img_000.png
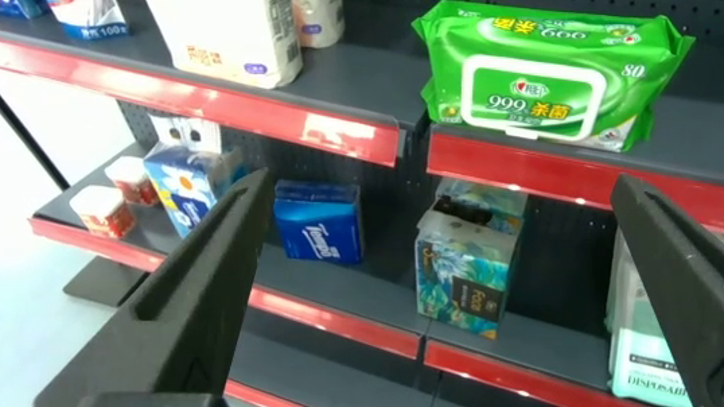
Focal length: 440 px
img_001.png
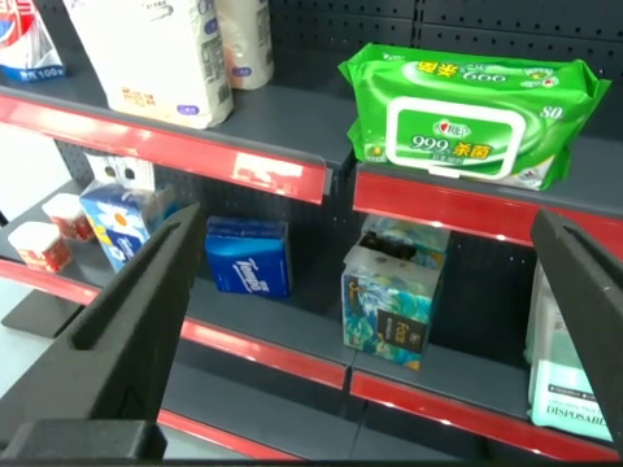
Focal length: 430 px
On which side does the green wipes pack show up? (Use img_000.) right
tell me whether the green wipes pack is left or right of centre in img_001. right
